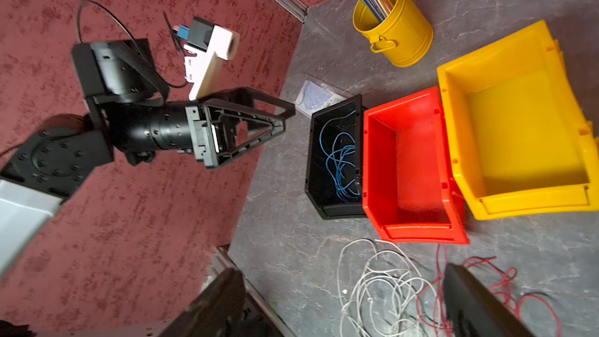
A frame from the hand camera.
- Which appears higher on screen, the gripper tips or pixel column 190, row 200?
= pixel column 190, row 200
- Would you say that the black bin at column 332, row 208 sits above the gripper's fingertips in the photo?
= yes
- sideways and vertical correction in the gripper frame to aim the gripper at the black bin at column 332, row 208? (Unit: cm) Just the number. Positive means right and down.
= [-1.4, 22.4]
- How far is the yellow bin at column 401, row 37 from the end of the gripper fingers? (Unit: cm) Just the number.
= 39.9
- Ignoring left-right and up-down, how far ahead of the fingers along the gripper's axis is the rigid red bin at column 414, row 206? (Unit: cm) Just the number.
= 25.0
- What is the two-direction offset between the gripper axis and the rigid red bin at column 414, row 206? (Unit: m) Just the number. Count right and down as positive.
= [0.110, 0.185]
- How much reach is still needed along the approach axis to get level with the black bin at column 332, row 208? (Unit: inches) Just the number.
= 11.4
